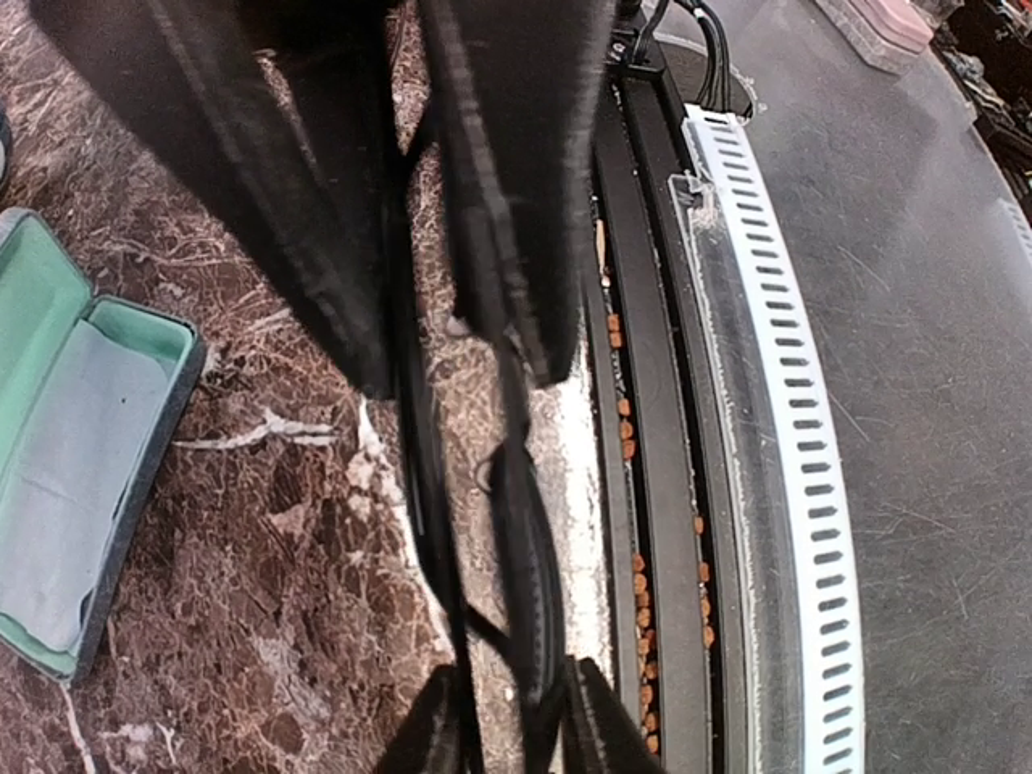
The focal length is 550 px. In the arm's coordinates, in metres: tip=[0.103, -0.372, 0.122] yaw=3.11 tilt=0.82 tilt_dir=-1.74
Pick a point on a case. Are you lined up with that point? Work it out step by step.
Case: at (99, 371)
Where the gripper would land if lowered straight down: (470, 643)
Offset right in the image ≈ -0.170 m
Offset up in the image ≈ 0.102 m
Image right, in the arm's axes = (cos(yaw), sin(yaw)) = (cos(3.11), sin(3.11)) = (-1.000, 0.032)
Image up, in the arm's axes = (-sin(yaw), cos(yaw)) = (-0.032, -1.000)
Move = offset right · image right + offset up · image up = -0.170 · (-1.000, 0.032) + 0.102 · (-0.032, -1.000) = (0.167, -0.107) m
Target = tip + move = (0.103, -0.372) + (0.167, -0.107) = (0.270, -0.479) m
Distance to move = √(0.167² + (-0.107)²) = 0.198 m
Lined up (within 0.02 m)? 0.198 ≥ 0.02, so no
